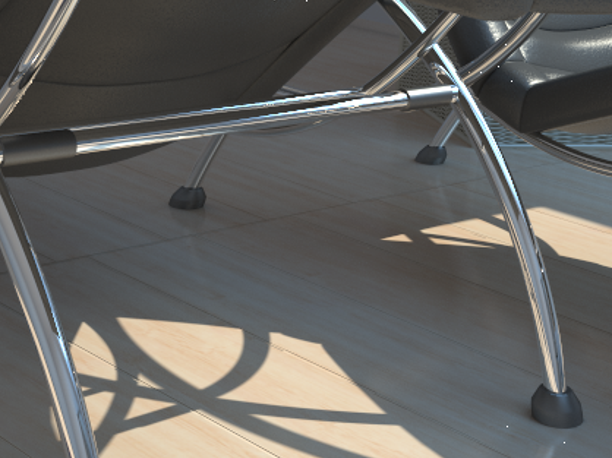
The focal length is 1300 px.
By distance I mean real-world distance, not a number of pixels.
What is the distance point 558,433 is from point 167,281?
800 mm

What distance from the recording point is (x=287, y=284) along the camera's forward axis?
90.5 inches

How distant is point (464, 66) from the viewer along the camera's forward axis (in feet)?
6.94

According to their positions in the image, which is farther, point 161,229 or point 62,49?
point 161,229

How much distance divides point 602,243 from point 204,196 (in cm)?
83

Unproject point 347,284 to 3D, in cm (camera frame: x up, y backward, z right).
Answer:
(-10, -232, 7)

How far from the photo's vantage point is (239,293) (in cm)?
224

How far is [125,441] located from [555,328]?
0.61 metres

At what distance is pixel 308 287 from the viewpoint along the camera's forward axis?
7.52 ft

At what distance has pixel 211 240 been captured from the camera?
2.52 meters

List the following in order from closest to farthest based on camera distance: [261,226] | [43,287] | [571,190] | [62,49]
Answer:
1. [43,287]
2. [62,49]
3. [261,226]
4. [571,190]

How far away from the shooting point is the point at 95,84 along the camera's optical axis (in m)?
1.72

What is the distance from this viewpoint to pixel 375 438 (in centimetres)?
173

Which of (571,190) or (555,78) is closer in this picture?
(555,78)

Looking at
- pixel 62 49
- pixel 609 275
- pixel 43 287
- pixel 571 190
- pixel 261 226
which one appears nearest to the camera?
pixel 43 287

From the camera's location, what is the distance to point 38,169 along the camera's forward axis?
1901 millimetres

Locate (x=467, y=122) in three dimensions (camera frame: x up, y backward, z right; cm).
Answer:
(15, -184, 23)

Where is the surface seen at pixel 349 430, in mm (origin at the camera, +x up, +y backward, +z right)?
(-273, -1744, 58)

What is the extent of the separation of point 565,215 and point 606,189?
29 cm

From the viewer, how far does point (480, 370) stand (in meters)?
1.97

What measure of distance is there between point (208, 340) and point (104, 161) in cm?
32

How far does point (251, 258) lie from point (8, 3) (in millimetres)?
1021
